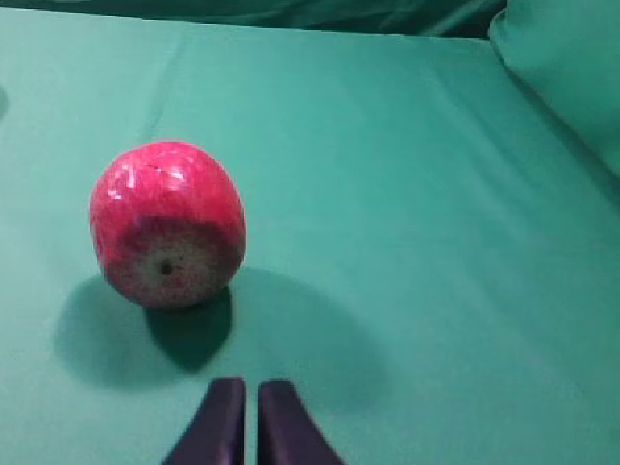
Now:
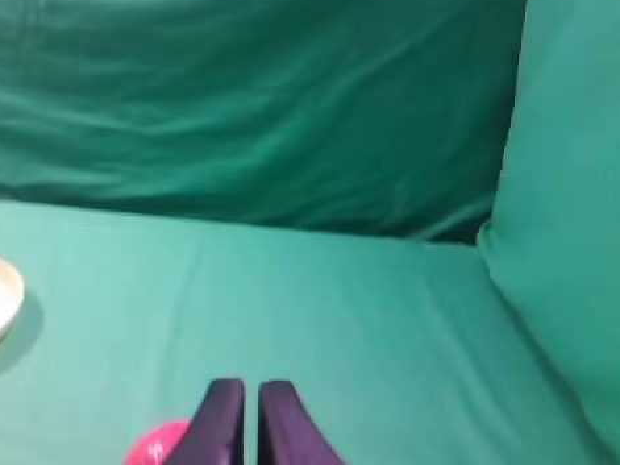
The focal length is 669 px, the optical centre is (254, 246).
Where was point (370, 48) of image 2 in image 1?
out of view
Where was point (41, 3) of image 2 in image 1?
out of view
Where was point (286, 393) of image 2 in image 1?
on the gripper
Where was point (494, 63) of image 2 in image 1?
out of view
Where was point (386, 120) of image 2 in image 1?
out of view
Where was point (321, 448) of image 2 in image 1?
on the gripper
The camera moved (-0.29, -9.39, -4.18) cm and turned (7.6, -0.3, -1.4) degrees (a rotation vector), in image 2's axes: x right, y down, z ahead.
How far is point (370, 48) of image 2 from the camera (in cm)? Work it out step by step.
Same point in image 1: out of view, so can't triangulate
Depth by eye ≈ 57.9 cm
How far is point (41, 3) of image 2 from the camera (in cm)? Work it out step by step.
Same point in image 1: out of view, so can't triangulate
Depth by eye ≈ 58.2 cm
